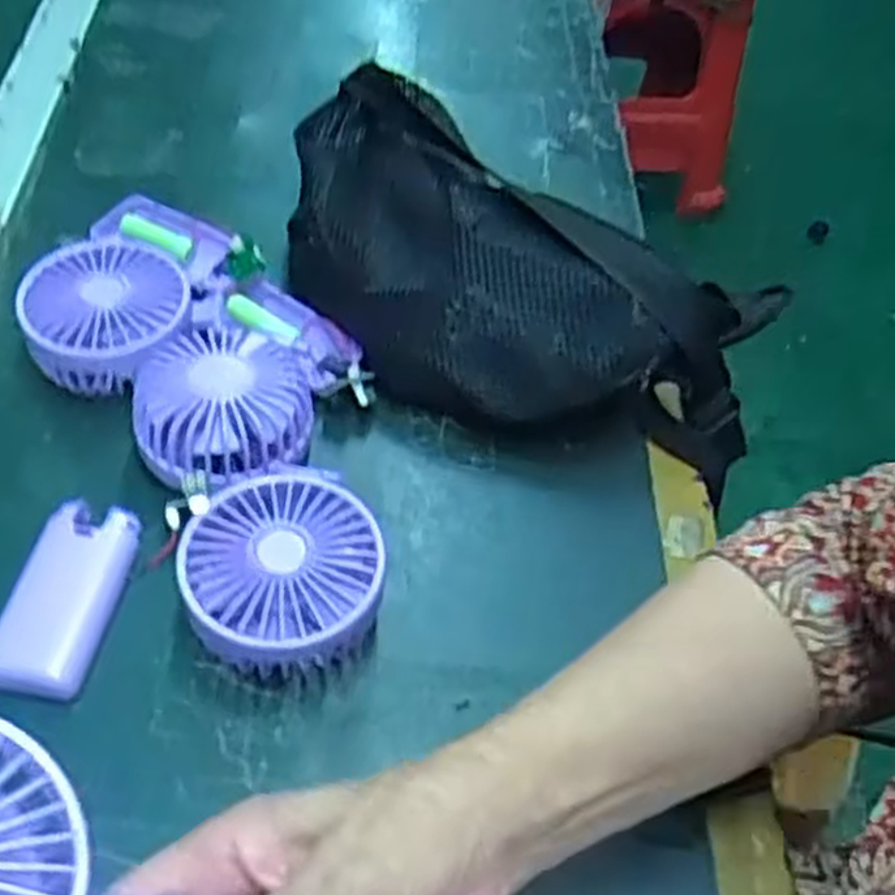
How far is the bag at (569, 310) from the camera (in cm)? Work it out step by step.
Opposite edges: (300, 187), (743, 431)
True size ≈ 27.5 cm
Size in pixels = sqrt((743 - 300)^2 + (431 - 187)^2) = 506 px
Focal length ≈ 1030 px
Distance from the camera = focal length * true size / size in pixels = 1030 * 27.5 / 506 = 56.0 cm
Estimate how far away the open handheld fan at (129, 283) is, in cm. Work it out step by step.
Opposite edges: (198, 218), (51, 381)
True size ≈ 12.1 cm
Size in pixels = sqrt((198 - 51)^2 + (381 - 218)^2) = 219 px
Distance from the camera = focal length * true size / size in pixels = 1030 * 12.1 / 219 = 56.9 cm
